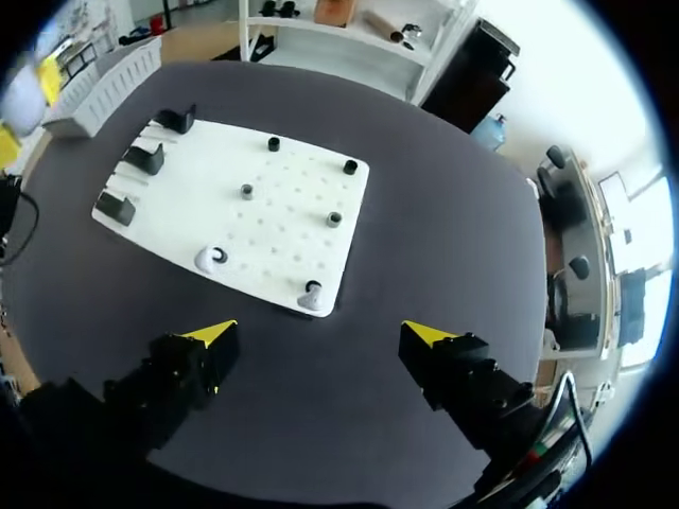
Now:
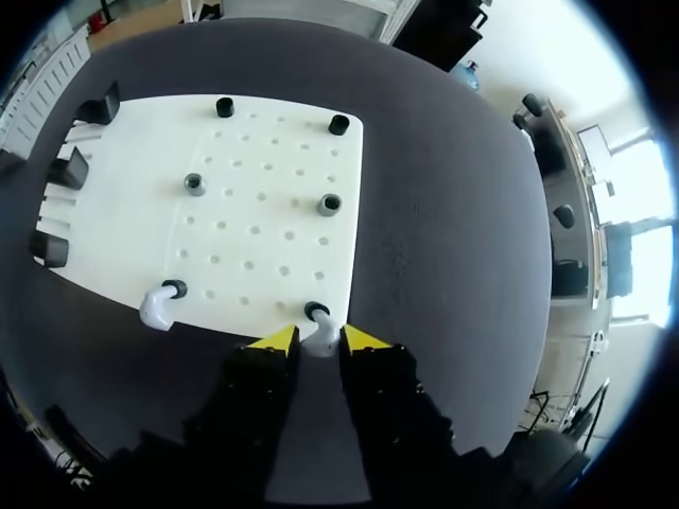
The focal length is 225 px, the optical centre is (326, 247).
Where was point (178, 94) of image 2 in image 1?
[239, 127]
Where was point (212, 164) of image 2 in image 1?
[261, 182]
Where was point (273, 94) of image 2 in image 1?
[308, 139]
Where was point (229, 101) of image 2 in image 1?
[277, 140]
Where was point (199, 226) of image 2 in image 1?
[245, 220]
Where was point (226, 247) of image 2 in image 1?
[261, 236]
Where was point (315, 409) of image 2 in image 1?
[299, 373]
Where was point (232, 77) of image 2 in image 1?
[281, 119]
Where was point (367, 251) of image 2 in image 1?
[359, 257]
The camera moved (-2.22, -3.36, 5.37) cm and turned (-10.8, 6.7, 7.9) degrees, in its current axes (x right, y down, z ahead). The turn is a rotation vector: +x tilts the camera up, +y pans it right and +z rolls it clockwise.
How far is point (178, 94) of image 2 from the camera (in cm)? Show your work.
Same point in image 1: (239, 127)
Lens distortion: too large to triangulate
Estimated depth ≈ 12.3 cm
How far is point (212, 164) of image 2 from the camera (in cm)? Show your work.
Same point in image 1: (261, 182)
Lens distortion: too large to triangulate
Estimated depth ≈ 12.1 cm
